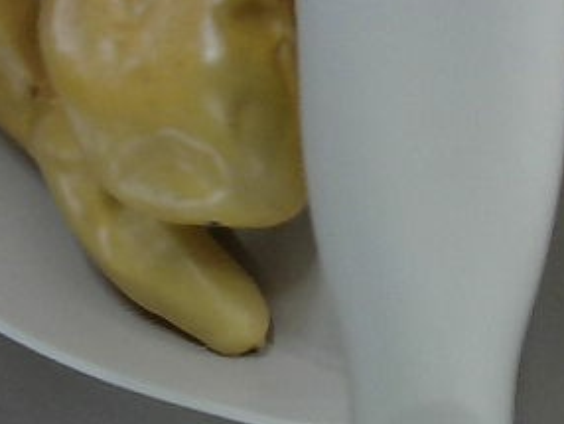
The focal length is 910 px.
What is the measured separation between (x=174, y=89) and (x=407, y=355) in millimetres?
105

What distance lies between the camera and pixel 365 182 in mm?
116

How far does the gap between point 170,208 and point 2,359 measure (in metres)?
0.124

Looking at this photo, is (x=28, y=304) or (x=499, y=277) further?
(x=28, y=304)

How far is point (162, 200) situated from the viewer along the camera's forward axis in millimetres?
216

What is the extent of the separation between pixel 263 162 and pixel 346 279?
89mm

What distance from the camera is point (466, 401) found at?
11.3 cm

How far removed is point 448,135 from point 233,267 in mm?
129

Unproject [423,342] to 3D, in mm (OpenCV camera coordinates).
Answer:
(18, 16, 114)

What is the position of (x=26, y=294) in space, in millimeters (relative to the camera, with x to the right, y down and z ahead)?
(-64, 21, 234)

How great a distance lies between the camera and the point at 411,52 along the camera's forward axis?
0.374 feet

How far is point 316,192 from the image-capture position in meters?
0.123

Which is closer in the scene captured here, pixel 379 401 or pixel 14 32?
pixel 379 401

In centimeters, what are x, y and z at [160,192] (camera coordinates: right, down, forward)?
(-2.8, -0.4, 21.5)

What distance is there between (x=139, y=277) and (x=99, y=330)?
0.017 metres

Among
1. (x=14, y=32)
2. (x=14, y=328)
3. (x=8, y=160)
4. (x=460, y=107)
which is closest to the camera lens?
(x=460, y=107)

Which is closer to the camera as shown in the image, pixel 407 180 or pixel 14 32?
pixel 407 180

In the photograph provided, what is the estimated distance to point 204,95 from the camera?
0.200 metres

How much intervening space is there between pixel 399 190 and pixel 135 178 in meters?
0.113

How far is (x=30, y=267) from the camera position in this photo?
9.59 inches

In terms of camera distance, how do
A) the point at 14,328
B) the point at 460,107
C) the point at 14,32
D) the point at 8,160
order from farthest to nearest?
1. the point at 8,160
2. the point at 14,32
3. the point at 14,328
4. the point at 460,107

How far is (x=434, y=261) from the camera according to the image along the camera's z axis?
114mm

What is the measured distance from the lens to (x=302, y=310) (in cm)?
23.8
